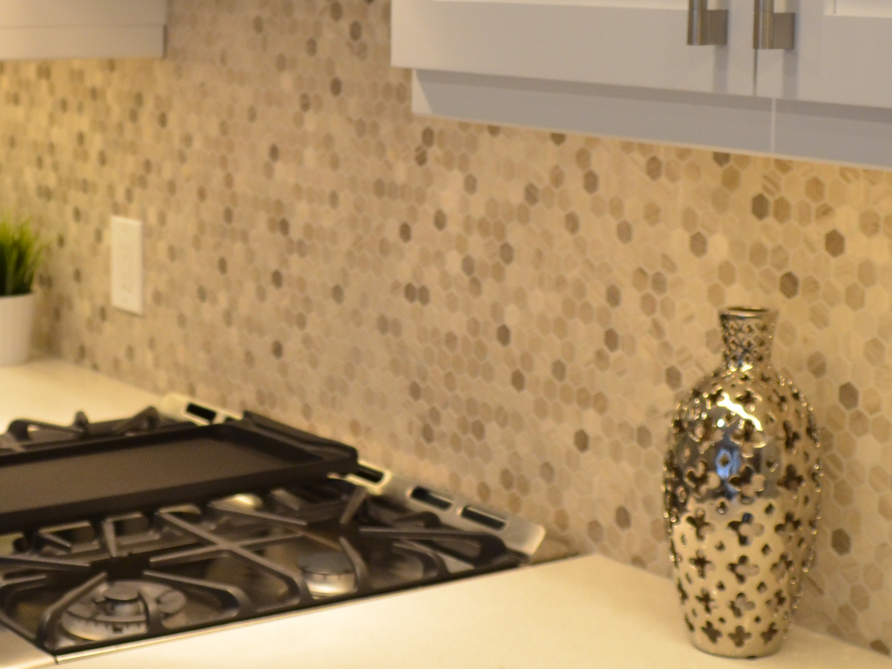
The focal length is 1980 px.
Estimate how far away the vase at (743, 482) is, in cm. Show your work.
Opposite edges: (743, 307), (743, 657)
Actual size ≈ 30.1 cm
Size in the image = 657 - 307 = 350 px
Distance from the camera = focal length * actual size / size in the image = 1980 * 30.1 / 350 = 170.3 cm
